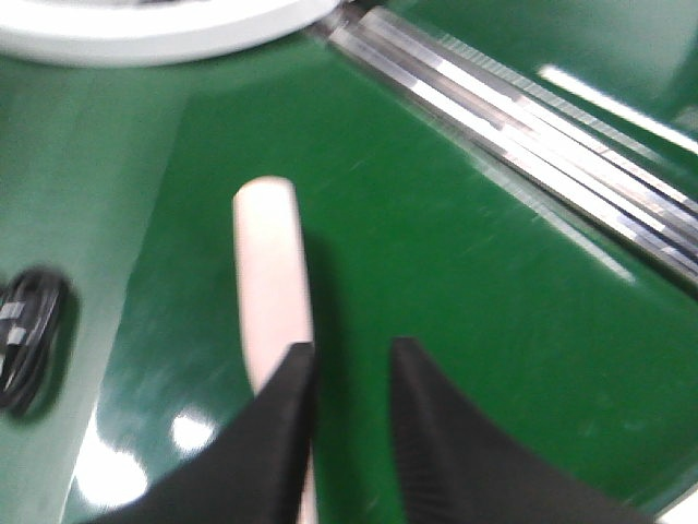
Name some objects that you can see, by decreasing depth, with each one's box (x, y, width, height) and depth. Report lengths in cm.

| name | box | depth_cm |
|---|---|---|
| white round plate | [0, 0, 340, 67] | 50.3 |
| black cable bundle | [0, 267, 69, 146] | 35.1 |
| pale pink stick | [232, 176, 85, 348] | 31.3 |

